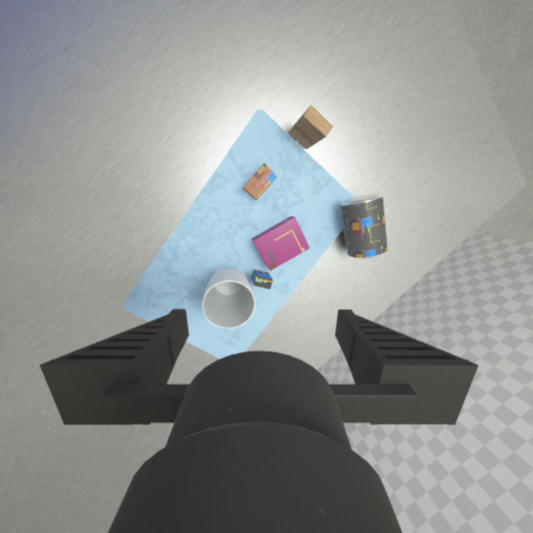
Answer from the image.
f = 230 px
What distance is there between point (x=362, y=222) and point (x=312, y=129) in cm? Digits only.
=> 17.3
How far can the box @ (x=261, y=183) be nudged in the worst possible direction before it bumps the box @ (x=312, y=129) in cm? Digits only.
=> 7.1
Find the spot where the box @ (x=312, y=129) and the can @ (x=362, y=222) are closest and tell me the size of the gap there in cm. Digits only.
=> 11.3
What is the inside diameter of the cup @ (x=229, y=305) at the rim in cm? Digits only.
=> 7.8
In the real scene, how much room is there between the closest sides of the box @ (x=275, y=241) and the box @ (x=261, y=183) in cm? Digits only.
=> 5.9
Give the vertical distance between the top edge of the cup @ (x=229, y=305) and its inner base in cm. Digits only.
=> 11.4
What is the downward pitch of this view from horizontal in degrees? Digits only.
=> 72
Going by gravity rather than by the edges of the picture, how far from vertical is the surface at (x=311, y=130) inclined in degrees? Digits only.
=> 1
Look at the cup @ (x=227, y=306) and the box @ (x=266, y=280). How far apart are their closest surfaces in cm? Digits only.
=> 0.7
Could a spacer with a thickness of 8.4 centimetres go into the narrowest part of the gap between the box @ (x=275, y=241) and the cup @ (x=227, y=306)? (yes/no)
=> No
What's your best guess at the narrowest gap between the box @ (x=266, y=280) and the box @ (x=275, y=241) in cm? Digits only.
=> 1.0
